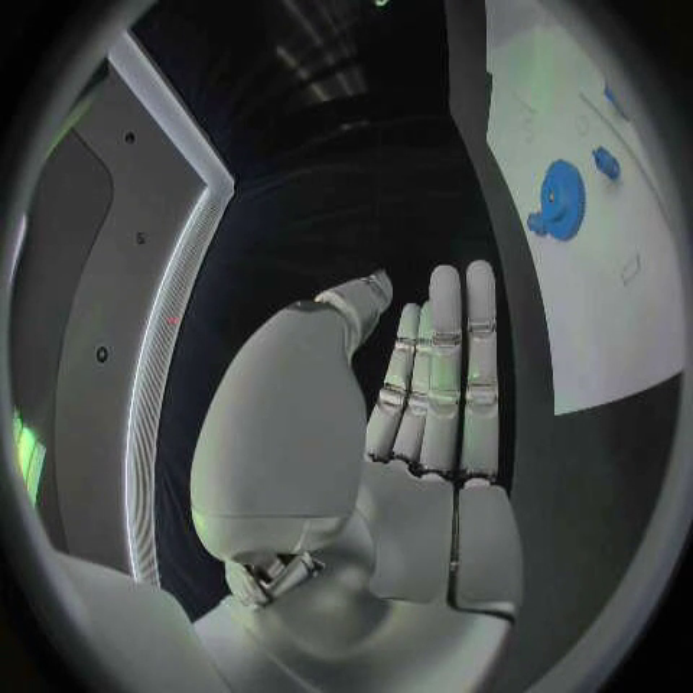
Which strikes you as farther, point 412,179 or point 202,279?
point 202,279

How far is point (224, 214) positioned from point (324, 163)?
852 mm

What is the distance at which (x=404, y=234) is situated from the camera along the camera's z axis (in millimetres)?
628

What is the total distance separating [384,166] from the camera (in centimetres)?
74.4

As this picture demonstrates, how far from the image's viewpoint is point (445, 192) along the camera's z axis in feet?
2.031

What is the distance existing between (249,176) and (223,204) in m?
0.270

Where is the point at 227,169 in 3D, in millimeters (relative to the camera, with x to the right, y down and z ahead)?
(-1040, -1212, 1219)

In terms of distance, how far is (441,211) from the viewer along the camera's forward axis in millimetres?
603

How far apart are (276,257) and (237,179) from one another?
3.757 ft

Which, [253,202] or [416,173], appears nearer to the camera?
[416,173]

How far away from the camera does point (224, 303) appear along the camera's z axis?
875 mm

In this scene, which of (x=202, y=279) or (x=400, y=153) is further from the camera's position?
(x=202, y=279)

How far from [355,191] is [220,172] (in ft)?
4.398

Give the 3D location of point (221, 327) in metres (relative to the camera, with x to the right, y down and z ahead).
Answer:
(-0.626, -0.077, 0.841)

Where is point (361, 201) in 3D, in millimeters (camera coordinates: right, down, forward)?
(53, -487, 735)

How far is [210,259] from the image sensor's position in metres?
1.071

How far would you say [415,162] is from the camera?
699 mm

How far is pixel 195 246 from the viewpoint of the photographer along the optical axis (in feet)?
3.537

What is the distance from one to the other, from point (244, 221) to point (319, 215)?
58.5 cm

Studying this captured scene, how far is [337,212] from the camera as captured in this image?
0.763 m

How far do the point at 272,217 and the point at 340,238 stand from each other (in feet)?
1.589
